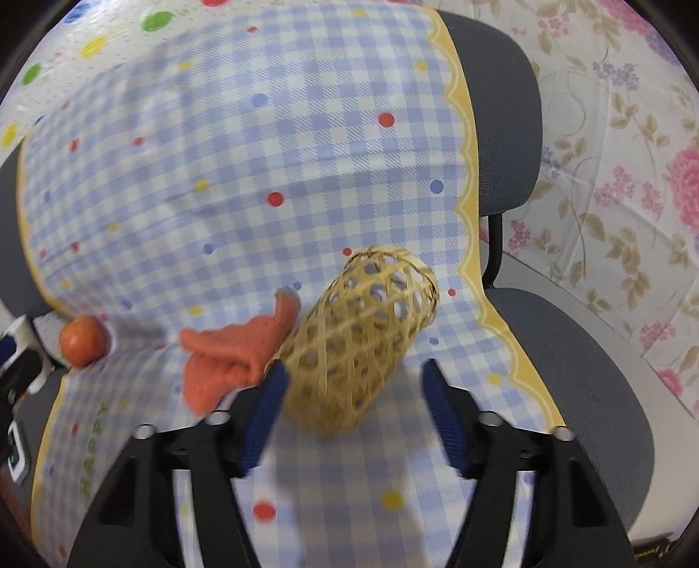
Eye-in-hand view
**Does the camera see the spot at pixel (469, 156) at a greater distance than the spot at pixel (428, 443)? Answer yes or no.**
yes

**Quick one: depth of the spot at pixel (404, 104)? In centimetres, please.**
20.5 cm or so.

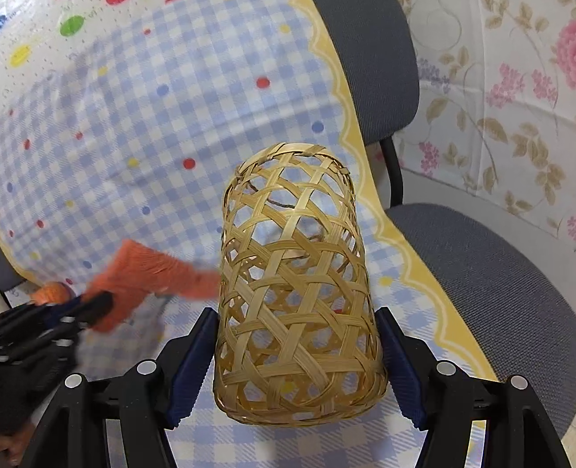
**Does the camera see the spot at pixel (483, 386) at a greater distance than the spot at pixel (216, 83)? Answer yes or no.**
no

**Quick one: depth of the spot at pixel (292, 53)? In centimetres, please.**
27.2 cm or so.

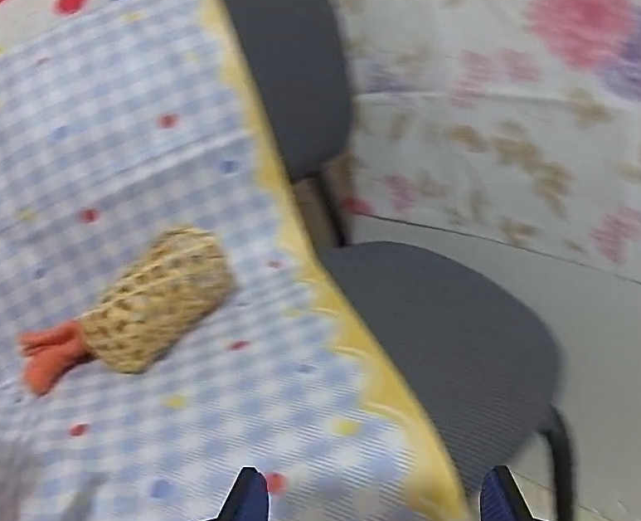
**Quick one: depth of the spot at pixel (599, 311)? In centimetres, please.**
52.0 cm or so.

